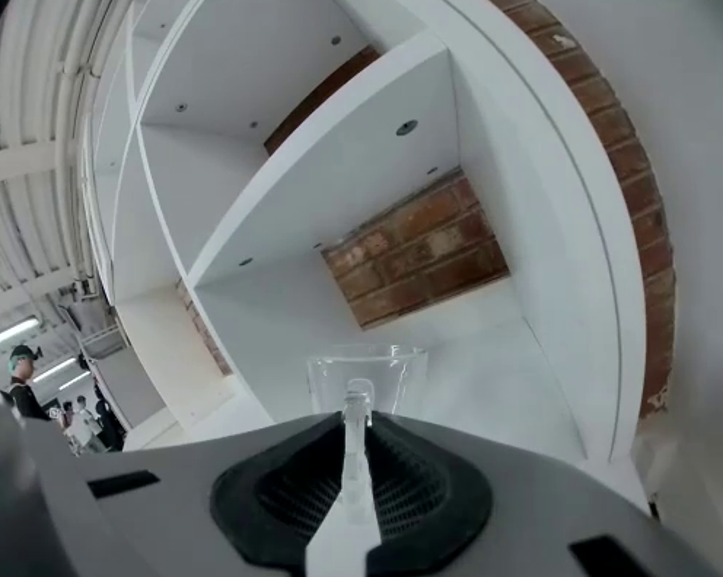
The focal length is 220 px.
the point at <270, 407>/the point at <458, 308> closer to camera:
point at <270, 407>
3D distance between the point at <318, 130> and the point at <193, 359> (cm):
92.1
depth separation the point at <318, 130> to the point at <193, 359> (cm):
59.1
